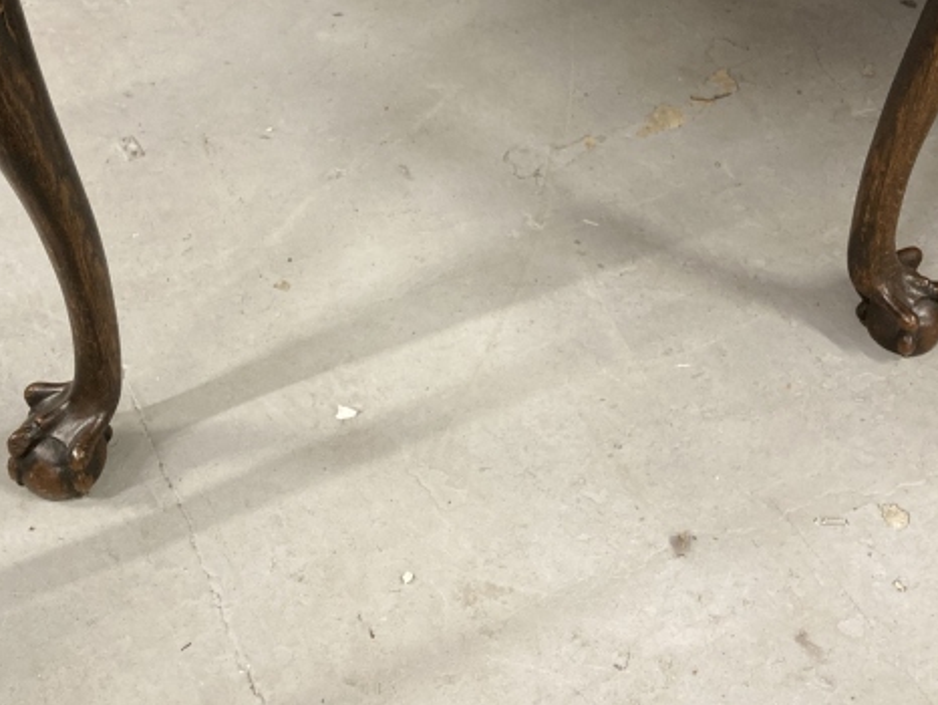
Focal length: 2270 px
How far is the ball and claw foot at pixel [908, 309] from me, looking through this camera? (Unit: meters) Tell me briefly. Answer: Looks like 1.89 meters.
